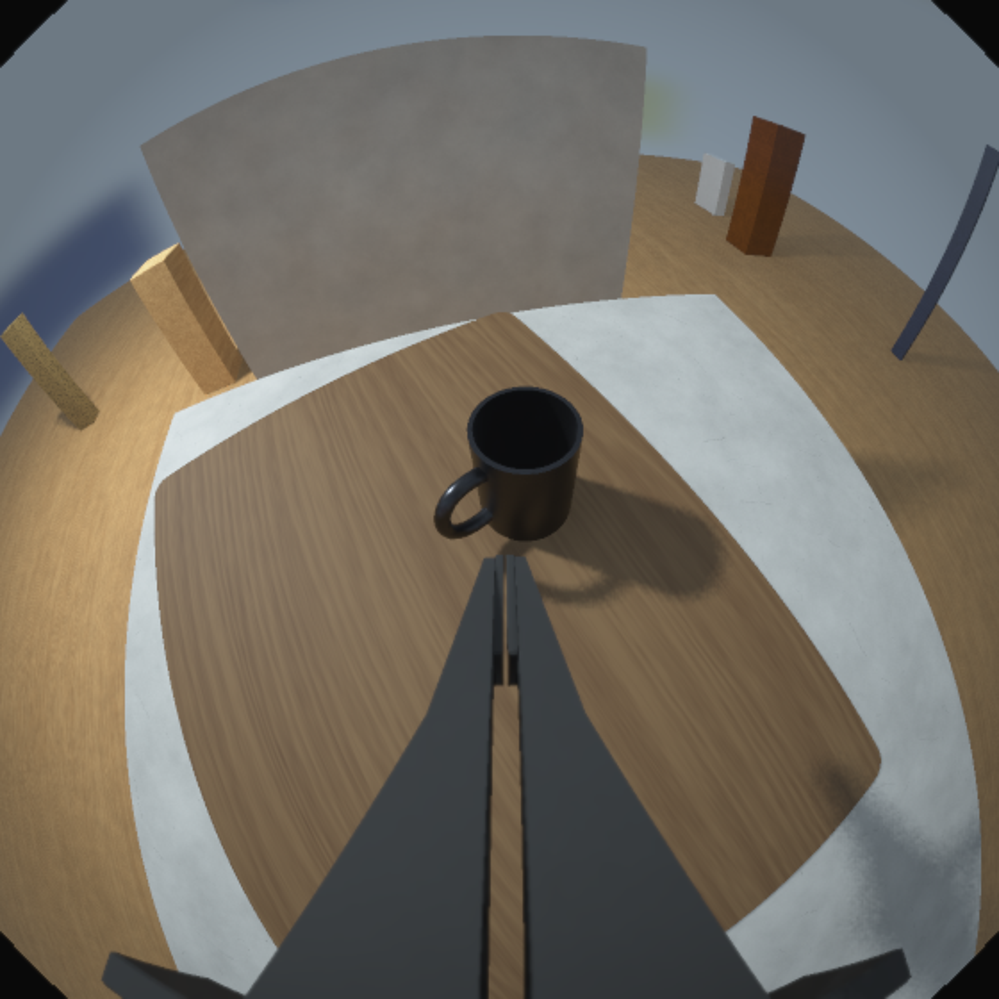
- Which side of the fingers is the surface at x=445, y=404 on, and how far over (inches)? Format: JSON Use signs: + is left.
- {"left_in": 2.0}
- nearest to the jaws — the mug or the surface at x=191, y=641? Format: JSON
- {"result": "mug"}
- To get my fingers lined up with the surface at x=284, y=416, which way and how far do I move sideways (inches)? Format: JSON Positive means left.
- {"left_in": 8.4}
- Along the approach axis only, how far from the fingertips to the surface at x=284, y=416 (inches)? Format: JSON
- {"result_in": 10.6}
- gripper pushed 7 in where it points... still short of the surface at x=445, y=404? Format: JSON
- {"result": true}
